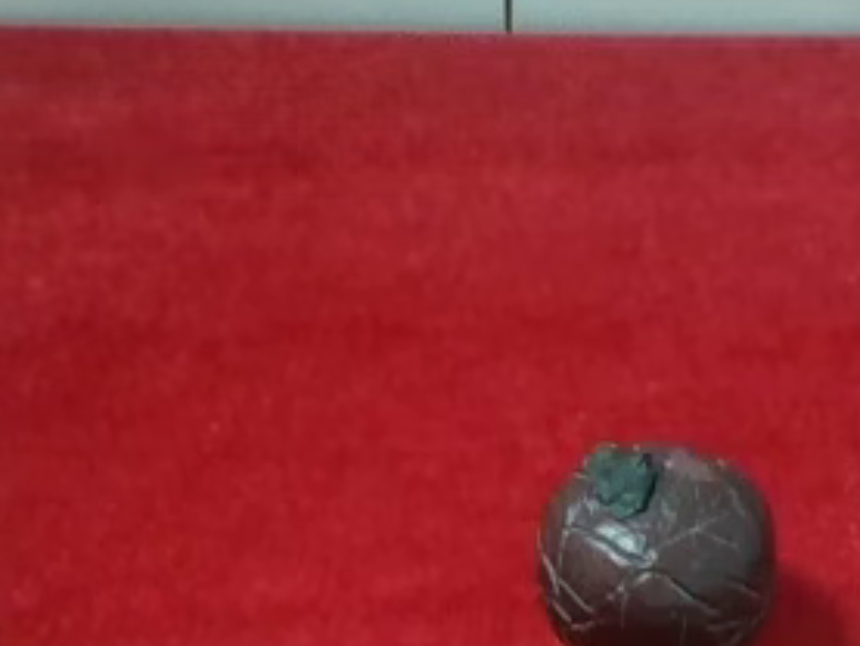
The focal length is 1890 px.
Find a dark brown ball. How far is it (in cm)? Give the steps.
Pixel: (656, 560)
Edge pixels: (541, 565), (774, 565)
Size in the image = 774 - 541 = 233 px
Physical size ≈ 5.5 cm
Depth = focal length * physical size / size in the image = 1890 * 5.5 / 233 = 44.6 cm
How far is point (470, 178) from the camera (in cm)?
60.4
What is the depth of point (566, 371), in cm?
54.7
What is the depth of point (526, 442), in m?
0.53
